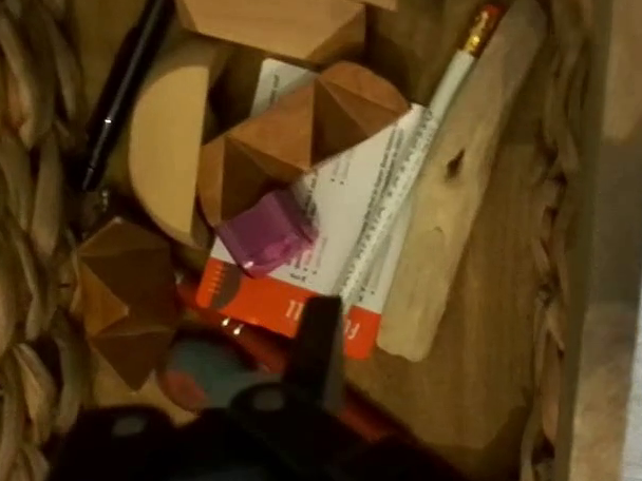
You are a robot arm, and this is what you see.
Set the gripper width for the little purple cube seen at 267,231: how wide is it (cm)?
2.9

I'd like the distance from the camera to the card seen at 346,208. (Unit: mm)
260

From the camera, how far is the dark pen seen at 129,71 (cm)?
25.5

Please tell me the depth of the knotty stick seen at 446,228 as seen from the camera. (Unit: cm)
25.4

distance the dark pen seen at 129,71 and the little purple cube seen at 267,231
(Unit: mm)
70

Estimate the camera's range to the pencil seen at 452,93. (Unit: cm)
24.6

